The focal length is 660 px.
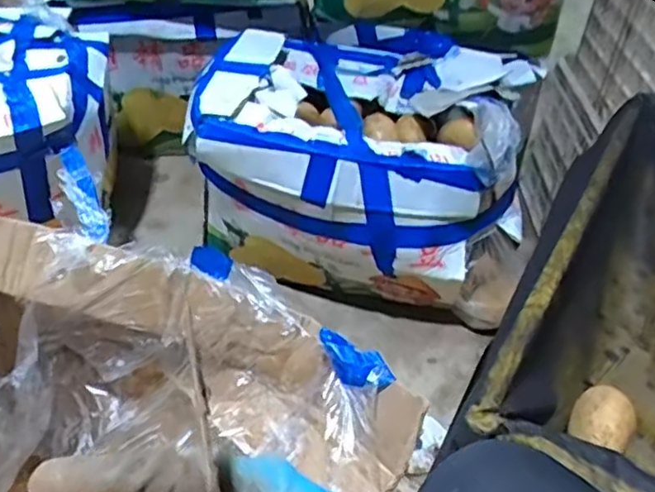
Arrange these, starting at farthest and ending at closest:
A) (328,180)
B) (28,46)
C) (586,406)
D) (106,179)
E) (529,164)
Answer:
(529,164)
(106,179)
(28,46)
(328,180)
(586,406)

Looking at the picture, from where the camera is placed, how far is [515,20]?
1.182 meters

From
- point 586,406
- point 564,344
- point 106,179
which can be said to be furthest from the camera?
point 106,179

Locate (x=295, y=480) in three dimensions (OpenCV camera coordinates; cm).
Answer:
(-1.3, 9.7, 27.3)

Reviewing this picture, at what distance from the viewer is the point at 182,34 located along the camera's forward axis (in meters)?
1.236

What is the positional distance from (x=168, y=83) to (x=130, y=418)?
0.824m

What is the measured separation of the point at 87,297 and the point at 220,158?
1.392 feet

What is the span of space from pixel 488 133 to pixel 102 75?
0.637 metres

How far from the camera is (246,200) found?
3.397 ft

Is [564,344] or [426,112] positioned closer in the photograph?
[564,344]

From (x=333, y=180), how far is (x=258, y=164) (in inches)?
4.45

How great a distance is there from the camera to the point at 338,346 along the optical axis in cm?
55.1

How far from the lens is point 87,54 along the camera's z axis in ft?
3.577

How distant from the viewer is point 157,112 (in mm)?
1349

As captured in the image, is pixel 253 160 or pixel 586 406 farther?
pixel 253 160

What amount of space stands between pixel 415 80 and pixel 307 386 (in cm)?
72.7

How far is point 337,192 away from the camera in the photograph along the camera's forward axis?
949 millimetres

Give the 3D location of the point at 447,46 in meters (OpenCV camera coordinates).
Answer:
(0.211, -0.350, 1.160)

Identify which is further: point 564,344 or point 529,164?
point 529,164

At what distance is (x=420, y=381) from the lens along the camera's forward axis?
103.7 cm

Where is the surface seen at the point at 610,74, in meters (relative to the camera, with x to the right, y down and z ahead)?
(0.473, -0.287, 1.101)

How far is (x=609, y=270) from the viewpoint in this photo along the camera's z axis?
0.847 meters

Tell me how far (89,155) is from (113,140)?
0.476 ft
